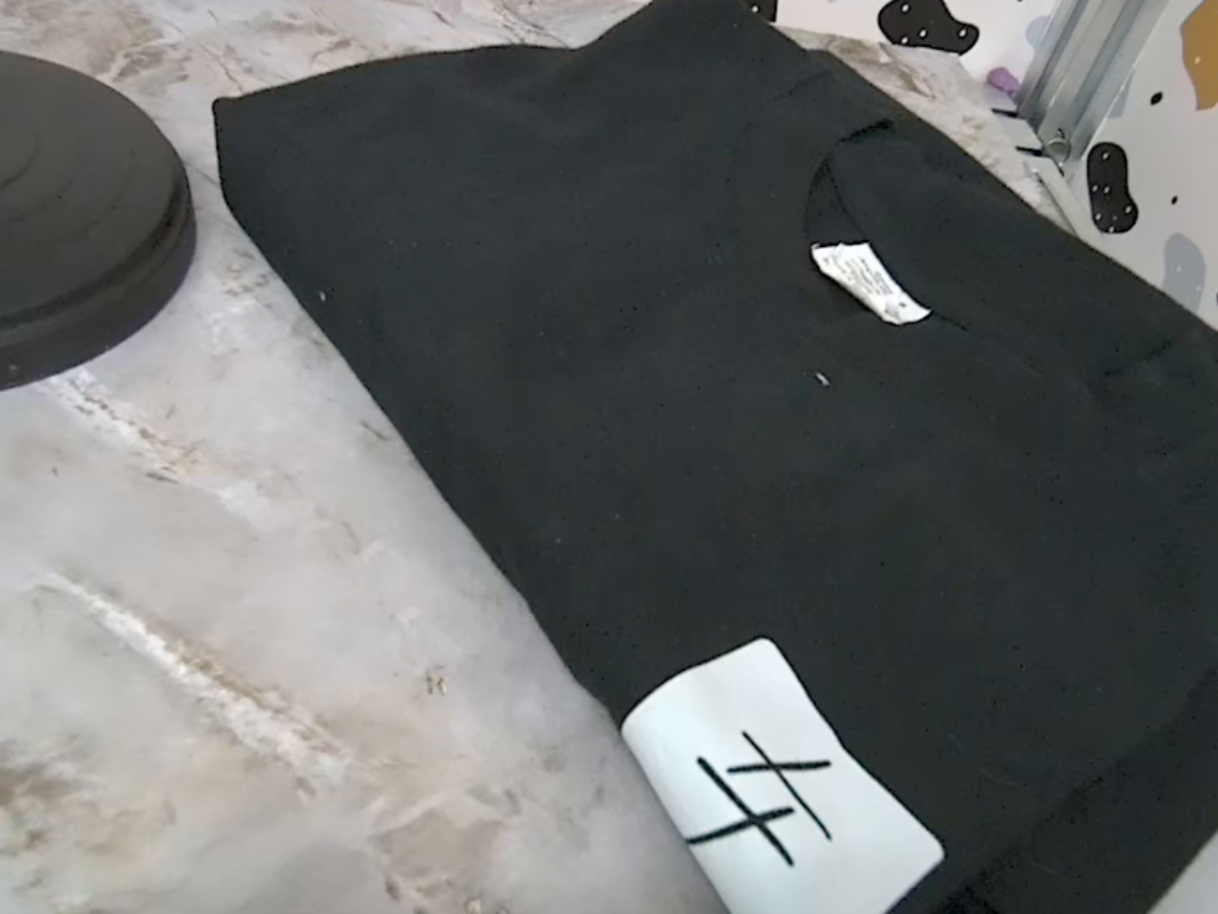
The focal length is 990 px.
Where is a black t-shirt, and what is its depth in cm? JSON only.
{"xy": [961, 565], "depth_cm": 21.2}
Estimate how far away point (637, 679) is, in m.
0.177
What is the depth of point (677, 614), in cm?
18.7
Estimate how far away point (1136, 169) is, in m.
0.433
